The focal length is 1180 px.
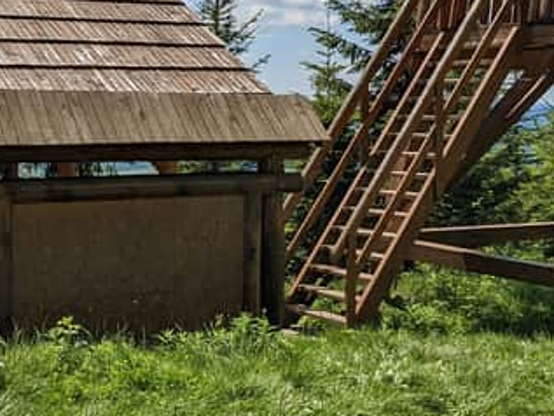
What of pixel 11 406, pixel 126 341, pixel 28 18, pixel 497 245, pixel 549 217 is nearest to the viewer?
pixel 11 406

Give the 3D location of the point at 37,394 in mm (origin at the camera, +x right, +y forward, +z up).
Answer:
(-1573, 7736, -1223)

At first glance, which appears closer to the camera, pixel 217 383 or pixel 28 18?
pixel 217 383

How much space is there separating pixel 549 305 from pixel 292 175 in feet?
12.8

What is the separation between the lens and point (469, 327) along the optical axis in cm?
1182

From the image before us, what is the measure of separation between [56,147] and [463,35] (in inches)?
172

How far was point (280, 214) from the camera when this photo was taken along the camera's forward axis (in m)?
11.3

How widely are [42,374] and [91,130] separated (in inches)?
105

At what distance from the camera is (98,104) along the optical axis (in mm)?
10293

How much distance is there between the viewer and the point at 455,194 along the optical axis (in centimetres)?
1985

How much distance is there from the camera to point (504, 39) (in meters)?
12.3

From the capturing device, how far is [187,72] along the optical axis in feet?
38.5

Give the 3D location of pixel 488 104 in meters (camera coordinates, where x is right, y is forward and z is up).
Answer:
(2.07, 11.82, 1.03)

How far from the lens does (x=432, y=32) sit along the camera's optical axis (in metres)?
13.8

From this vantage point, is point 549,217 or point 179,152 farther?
point 549,217

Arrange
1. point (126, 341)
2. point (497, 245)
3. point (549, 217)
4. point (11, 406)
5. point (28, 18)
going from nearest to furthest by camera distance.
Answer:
point (11, 406)
point (126, 341)
point (28, 18)
point (497, 245)
point (549, 217)

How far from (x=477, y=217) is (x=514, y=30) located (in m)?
8.11

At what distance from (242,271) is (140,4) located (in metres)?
3.67

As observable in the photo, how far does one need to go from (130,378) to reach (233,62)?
4.97m

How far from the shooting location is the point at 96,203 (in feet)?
33.5

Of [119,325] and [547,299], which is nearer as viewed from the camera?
[119,325]

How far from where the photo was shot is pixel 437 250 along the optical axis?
42.8 ft

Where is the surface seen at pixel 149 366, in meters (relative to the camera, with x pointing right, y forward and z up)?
(-0.89, 8.26, -1.10)
